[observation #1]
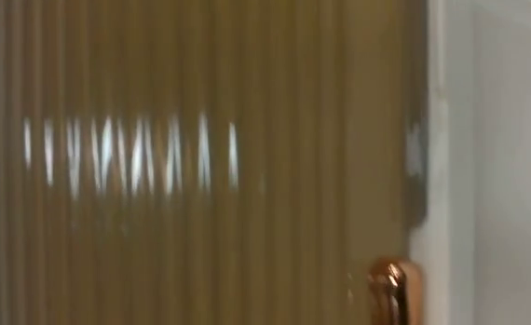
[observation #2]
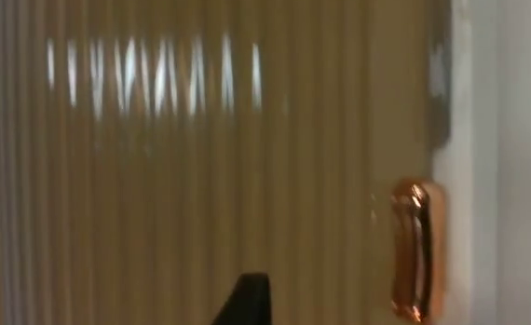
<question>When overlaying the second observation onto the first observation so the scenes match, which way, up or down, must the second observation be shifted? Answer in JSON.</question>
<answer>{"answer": "down"}</answer>
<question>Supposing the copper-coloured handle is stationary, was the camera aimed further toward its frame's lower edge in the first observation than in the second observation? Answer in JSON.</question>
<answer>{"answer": "no"}</answer>
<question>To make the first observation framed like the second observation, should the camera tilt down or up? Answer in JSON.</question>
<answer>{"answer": "down"}</answer>
